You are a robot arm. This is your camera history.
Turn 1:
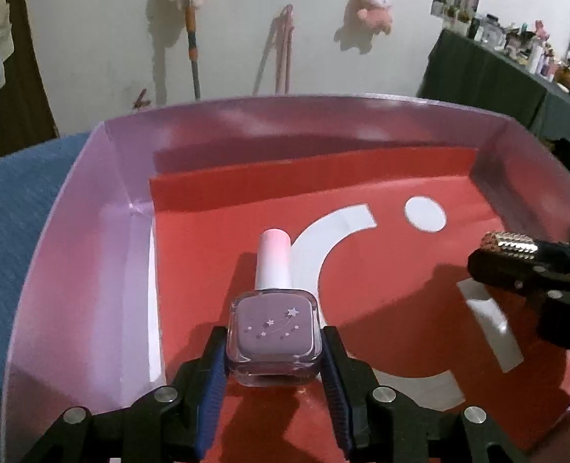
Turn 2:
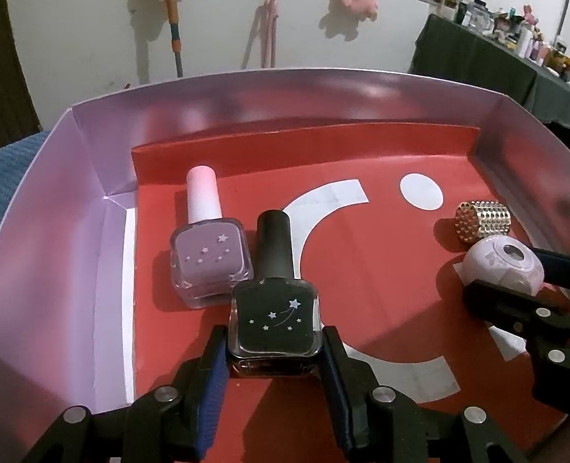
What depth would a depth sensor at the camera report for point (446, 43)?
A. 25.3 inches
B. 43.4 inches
B
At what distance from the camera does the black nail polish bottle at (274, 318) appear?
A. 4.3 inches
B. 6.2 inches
A
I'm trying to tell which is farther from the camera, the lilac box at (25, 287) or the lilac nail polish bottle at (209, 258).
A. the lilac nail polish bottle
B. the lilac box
A
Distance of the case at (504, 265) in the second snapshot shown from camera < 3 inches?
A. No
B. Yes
A
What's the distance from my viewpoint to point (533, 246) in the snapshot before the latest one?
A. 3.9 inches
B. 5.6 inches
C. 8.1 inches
B
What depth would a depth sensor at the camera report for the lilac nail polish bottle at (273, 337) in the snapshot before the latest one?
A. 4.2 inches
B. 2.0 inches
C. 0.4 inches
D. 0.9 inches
A
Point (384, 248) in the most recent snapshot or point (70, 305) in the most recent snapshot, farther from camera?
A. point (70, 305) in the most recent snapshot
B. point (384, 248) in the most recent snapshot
B
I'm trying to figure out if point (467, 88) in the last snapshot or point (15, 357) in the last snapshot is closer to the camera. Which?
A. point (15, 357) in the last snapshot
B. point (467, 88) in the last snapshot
A
